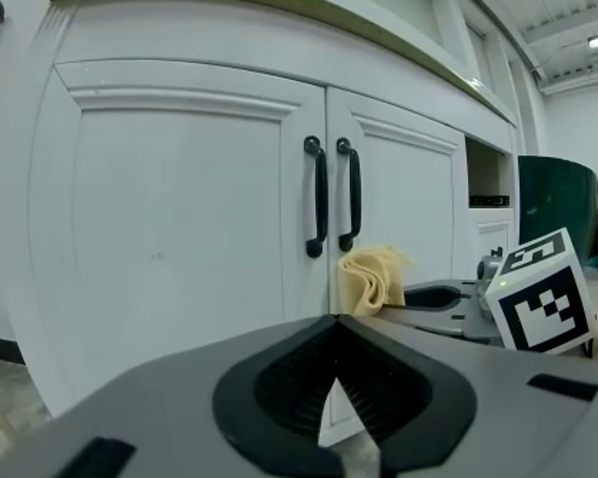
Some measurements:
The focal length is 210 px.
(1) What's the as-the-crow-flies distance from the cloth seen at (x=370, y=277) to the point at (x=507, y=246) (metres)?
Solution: 0.511
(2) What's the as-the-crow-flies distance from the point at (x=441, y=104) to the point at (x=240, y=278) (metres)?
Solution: 0.393
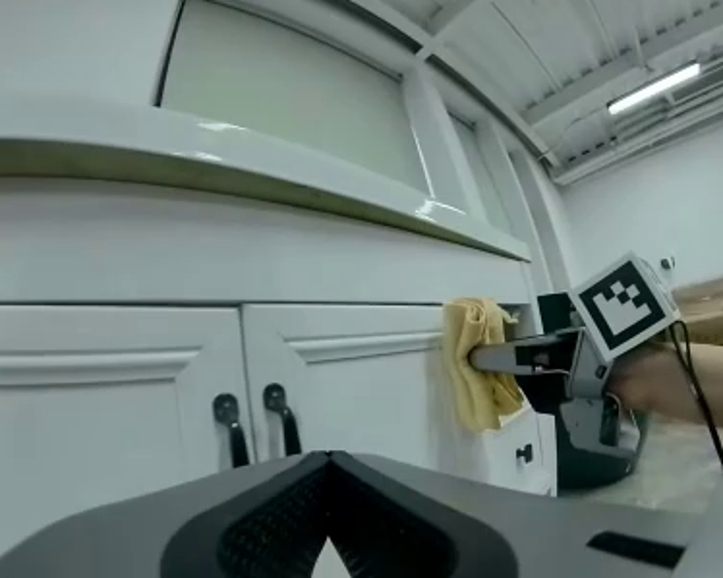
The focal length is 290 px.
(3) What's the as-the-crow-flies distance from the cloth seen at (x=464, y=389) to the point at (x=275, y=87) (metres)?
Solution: 1.494
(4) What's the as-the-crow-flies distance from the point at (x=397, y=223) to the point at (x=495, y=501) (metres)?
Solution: 0.304
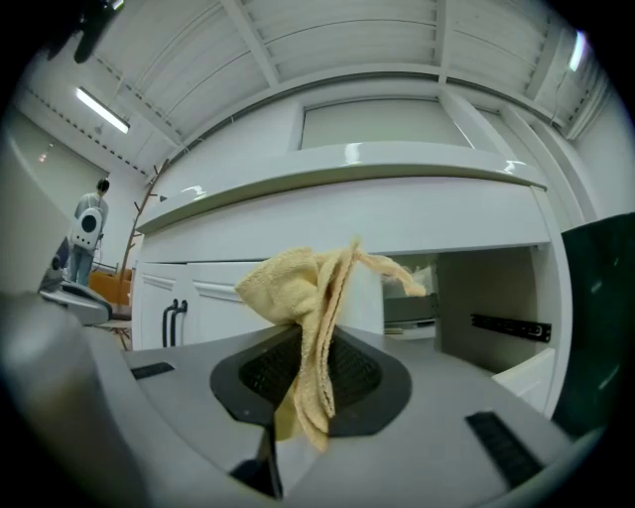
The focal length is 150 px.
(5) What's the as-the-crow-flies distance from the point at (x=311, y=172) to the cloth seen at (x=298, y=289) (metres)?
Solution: 0.136
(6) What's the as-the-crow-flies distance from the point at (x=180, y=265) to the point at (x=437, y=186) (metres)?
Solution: 0.415
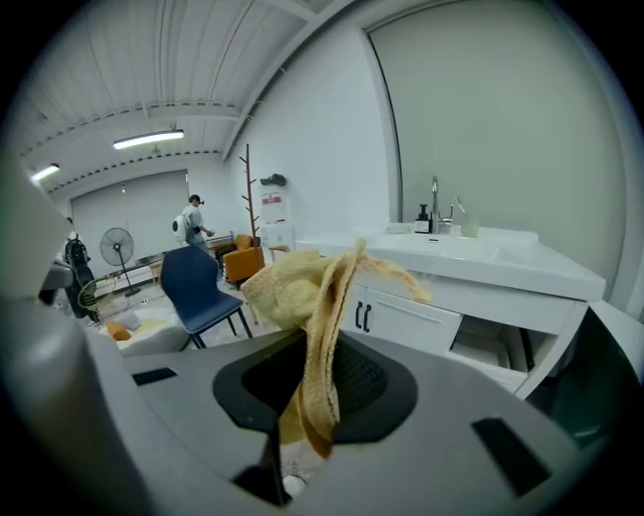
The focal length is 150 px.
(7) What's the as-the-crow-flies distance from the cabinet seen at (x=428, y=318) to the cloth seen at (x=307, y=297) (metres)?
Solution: 0.438
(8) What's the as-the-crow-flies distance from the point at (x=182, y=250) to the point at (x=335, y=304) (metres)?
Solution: 1.328
